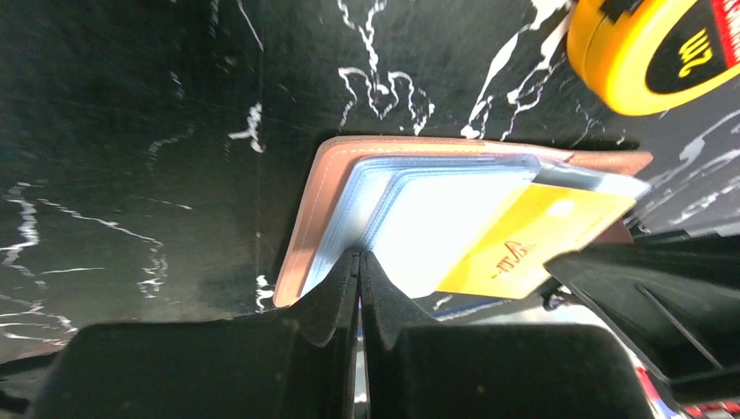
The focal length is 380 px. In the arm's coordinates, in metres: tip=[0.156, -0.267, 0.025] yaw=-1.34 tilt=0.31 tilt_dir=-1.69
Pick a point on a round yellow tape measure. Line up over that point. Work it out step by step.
Round yellow tape measure: pixel (654, 48)
Where the gripper would land: (348, 232)
Error right in the picture ≈ 0.066 m
Error up in the picture ≈ 0.086 m
Picture right, in the arm's axes = (cos(yaw), sin(yaw)) = (cos(-1.34), sin(-1.34)) = (0.229, -0.973)
Picture up, in the arm's axes = (-sin(yaw), cos(yaw)) = (0.973, 0.229)
Move = error right · picture right + error up · picture up = 0.066 · (0.229, -0.973) + 0.086 · (0.973, 0.229) = (0.099, -0.045) m
Goal = tip + move = (0.156, -0.267) + (0.099, -0.045) = (0.255, -0.312) m
Length of the move = √(0.099² + (-0.045)²) = 0.109 m
Lined up to begin with (within 0.02 m)? 0.109 ≥ 0.02, so no
